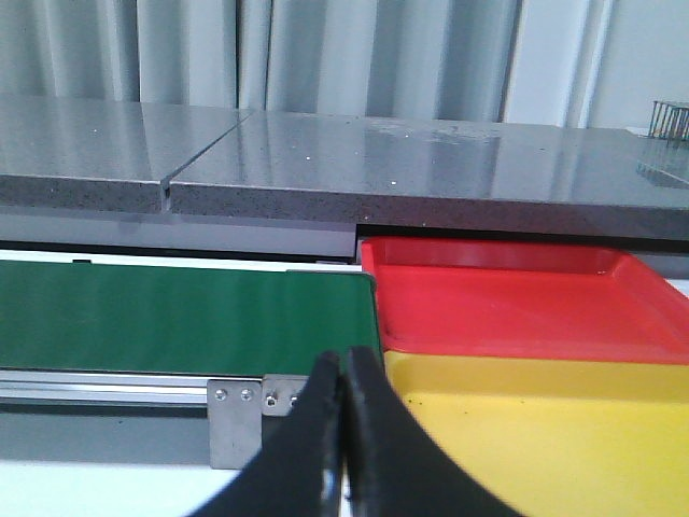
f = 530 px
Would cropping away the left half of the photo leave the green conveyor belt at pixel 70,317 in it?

No.

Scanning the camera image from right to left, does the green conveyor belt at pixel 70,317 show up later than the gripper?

Yes.

